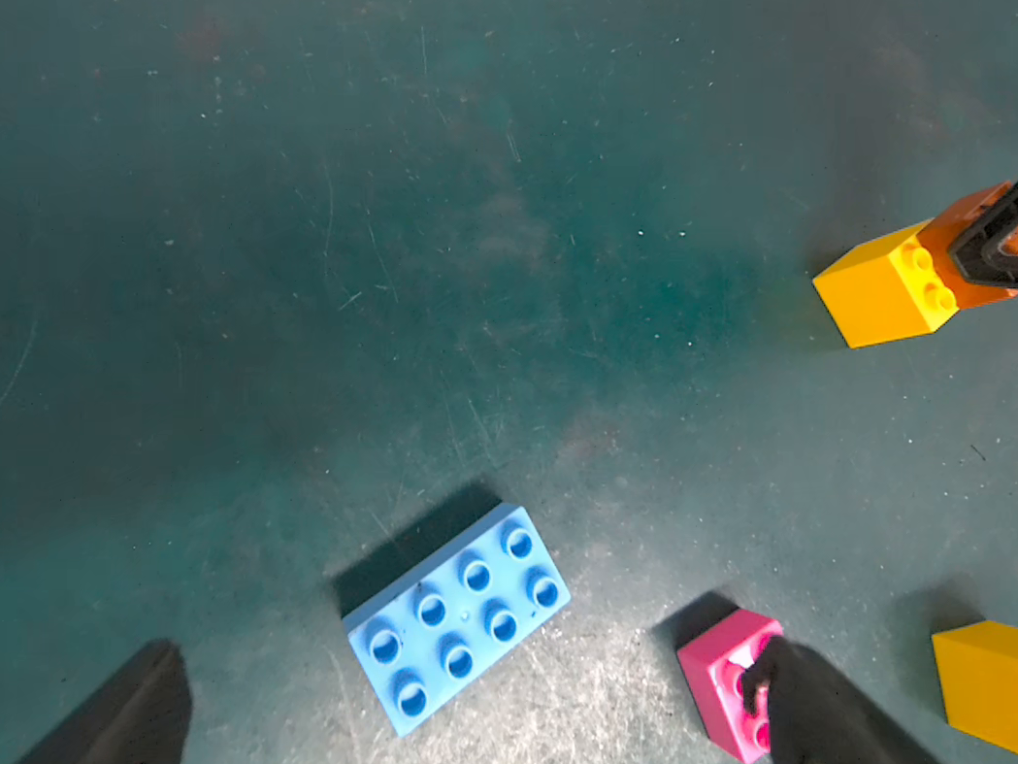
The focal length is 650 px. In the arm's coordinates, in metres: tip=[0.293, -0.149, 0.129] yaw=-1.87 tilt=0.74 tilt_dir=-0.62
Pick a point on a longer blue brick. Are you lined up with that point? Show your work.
Longer blue brick: at (456, 619)
Where the gripper would land if lowered vertically: (372, 578)
Gap right in the image ≈ 0.023 m
Gap up in the image ≈ -0.009 m
Image right, in the arm's axes = (cos(yaw), sin(yaw)) = (cos(-1.87), sin(-1.87)) = (-0.295, -0.956)
Image up, in the arm's axes = (-sin(yaw), cos(yaw)) = (0.956, -0.295)
Move = gap right × image right + gap up × image up = 0.023 × (-0.295, -0.956) + (-0.009) × (0.956, -0.295) = (-0.015, -0.019) m
New position = tip + move = (0.293, -0.149) + (-0.015, -0.019) = (0.278, -0.168) m
Distance to move = √((-0.015)² + (-0.019)²) = 0.024 m
Lined up (within 0.02 m)? 0.024 ≥ 0.02, so no
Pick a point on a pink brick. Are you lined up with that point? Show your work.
Pink brick: at (722, 680)
Where the gripper would land if lowered vertically: (372, 578)
Gap right in the image ≈ 0.112 m
Gap up in the image ≈ -0.031 m
Image right, in the arm's axes = (cos(yaw), sin(yaw)) = (cos(-1.87), sin(-1.87)) = (-0.295, -0.956)
Image up, in the arm's axes = (-sin(yaw), cos(yaw)) = (0.956, -0.295)
Move = gap right × image right + gap up × image up = 0.112 × (-0.295, -0.956) + (-0.031) × (0.956, -0.295) = (-0.063, -0.098) m
New position = tip + move = (0.293, -0.149) + (-0.063, -0.098) = (0.230, -0.247) m
Distance to move = √((-0.063)² + (-0.098)²) = 0.117 m
Lined up (within 0.02 m)? 0.117 ≥ 0.02, so no
